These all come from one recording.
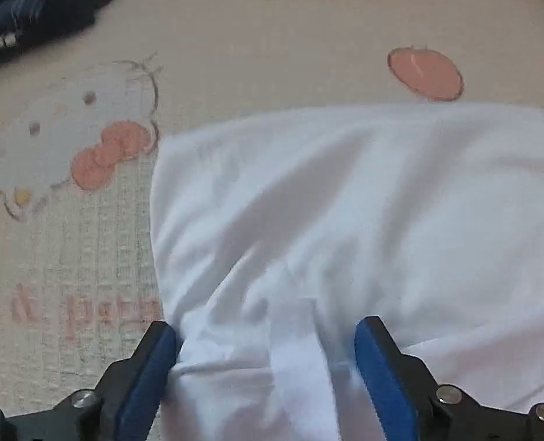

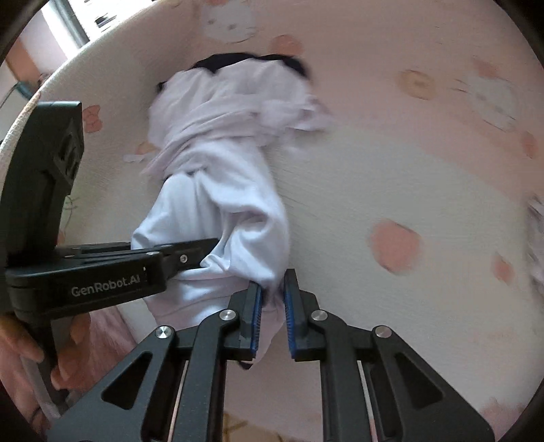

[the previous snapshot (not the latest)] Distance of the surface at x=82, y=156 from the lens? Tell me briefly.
It's roughly 182 millimetres from the lens.

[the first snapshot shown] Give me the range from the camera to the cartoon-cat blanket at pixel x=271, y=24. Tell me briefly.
Its depth is about 231 millimetres.

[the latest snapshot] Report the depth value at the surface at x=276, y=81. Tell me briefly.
Its depth is about 288 millimetres.

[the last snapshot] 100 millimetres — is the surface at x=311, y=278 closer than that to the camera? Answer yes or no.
no

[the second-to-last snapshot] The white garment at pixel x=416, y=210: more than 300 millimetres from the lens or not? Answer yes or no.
no

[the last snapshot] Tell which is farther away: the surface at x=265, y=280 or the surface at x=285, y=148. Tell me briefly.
The surface at x=285, y=148, I'd say.

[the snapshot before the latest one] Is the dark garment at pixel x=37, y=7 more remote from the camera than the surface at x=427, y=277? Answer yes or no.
yes

